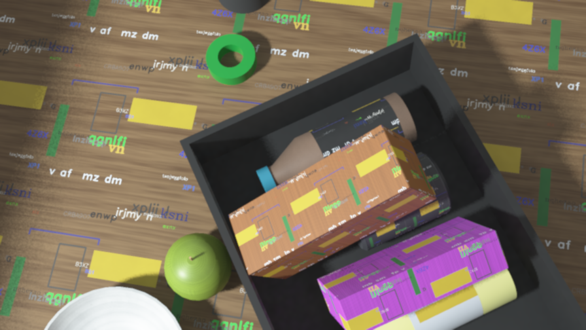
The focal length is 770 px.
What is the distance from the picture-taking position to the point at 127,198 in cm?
93.2

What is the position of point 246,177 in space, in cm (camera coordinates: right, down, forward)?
(-5.6, 1.5, 92.7)

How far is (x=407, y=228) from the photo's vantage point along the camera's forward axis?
0.845 m

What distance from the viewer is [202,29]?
100.2cm

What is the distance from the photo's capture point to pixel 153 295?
89.0 cm

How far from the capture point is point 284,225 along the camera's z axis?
0.780m

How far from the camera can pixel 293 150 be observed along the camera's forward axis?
0.874 metres

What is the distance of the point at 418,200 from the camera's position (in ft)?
2.512

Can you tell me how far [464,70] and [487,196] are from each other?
0.556 ft

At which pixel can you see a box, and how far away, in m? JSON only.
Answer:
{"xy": [412, 274], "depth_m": 0.750}

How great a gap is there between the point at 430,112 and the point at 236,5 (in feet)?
0.922

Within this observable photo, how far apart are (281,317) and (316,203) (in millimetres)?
171

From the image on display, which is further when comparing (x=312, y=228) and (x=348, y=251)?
(x=348, y=251)

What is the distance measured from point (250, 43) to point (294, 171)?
19.5 centimetres

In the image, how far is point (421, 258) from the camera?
2.511ft

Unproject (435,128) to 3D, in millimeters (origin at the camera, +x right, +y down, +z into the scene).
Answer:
(172, -44, 929)

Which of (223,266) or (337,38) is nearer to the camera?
(223,266)

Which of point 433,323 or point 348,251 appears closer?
point 433,323
